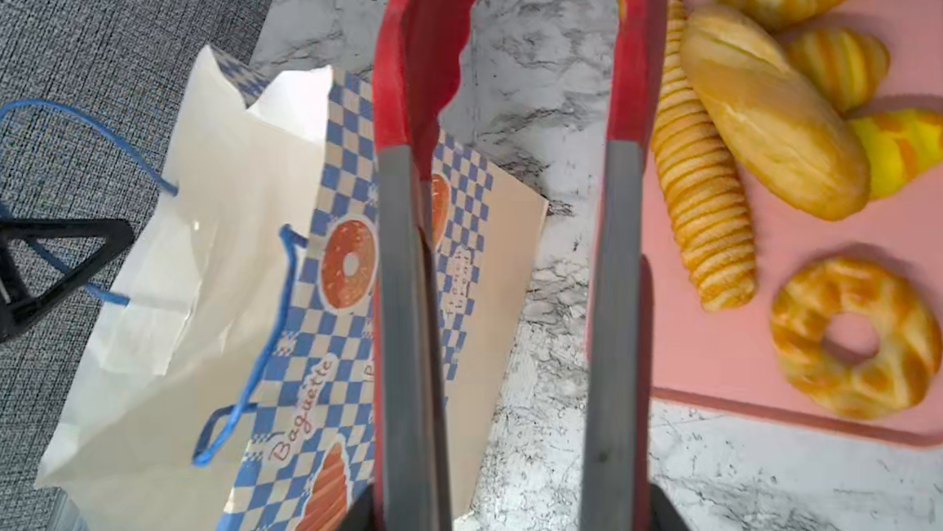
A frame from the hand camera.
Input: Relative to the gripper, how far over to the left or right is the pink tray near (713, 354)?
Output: right 16.4 cm
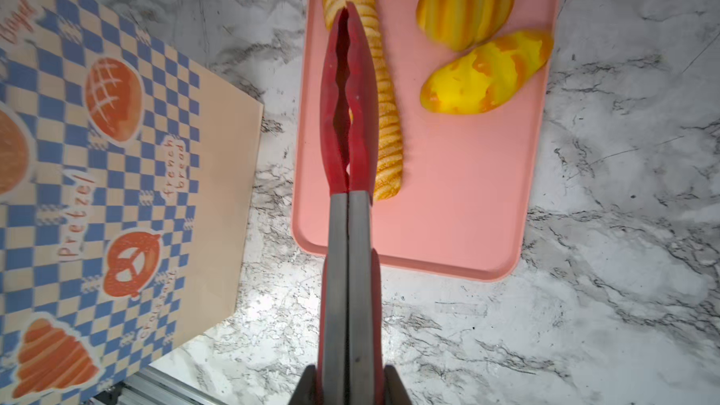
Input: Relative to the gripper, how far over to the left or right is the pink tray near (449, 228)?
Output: right 11.6 cm
